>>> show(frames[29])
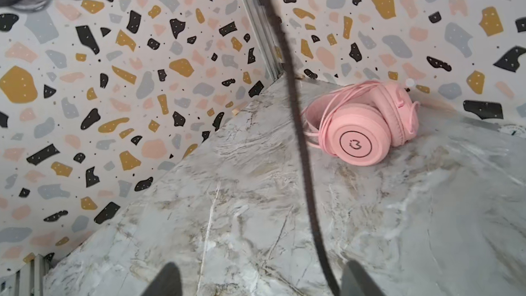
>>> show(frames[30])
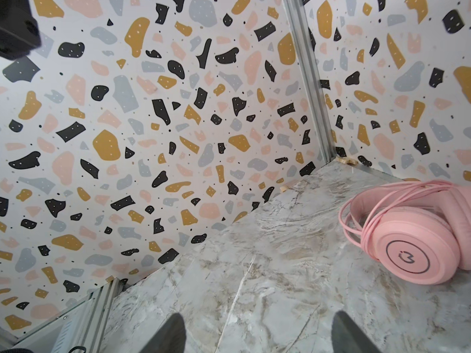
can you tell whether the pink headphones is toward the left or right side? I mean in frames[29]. Right.
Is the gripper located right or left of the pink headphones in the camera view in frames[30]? Left.
